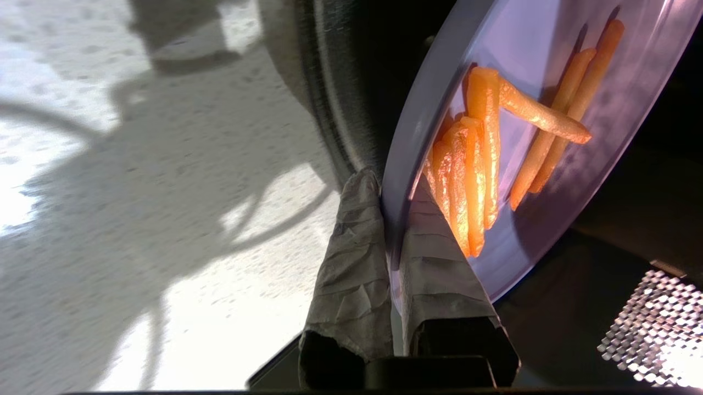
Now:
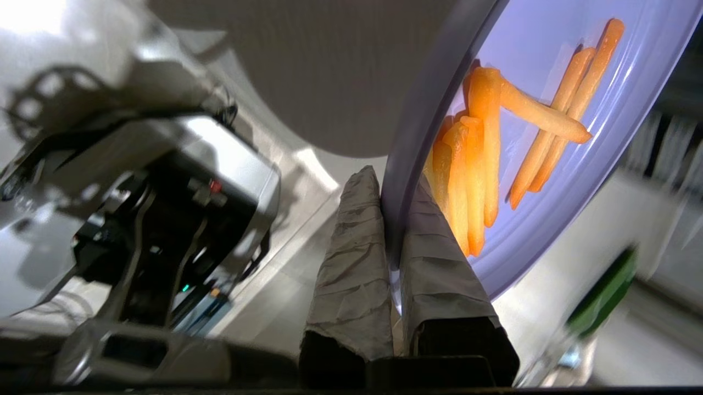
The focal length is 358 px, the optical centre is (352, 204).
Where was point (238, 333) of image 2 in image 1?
out of view
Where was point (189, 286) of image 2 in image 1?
out of view
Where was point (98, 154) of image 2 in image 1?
out of view
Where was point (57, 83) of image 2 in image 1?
out of view
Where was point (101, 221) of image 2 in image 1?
out of view
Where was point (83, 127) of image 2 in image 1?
out of view
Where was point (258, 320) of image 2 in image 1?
out of view
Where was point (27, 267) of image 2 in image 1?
out of view
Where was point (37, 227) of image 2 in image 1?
out of view
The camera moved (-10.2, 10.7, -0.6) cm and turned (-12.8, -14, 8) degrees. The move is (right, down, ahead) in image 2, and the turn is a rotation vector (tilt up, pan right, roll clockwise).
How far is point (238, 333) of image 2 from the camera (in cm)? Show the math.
In image 1: out of view, so can't triangulate
Depth by eye: about 156.1 cm
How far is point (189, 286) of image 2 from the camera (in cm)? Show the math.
In image 1: out of view, so can't triangulate
Depth by eye: about 98.2 cm
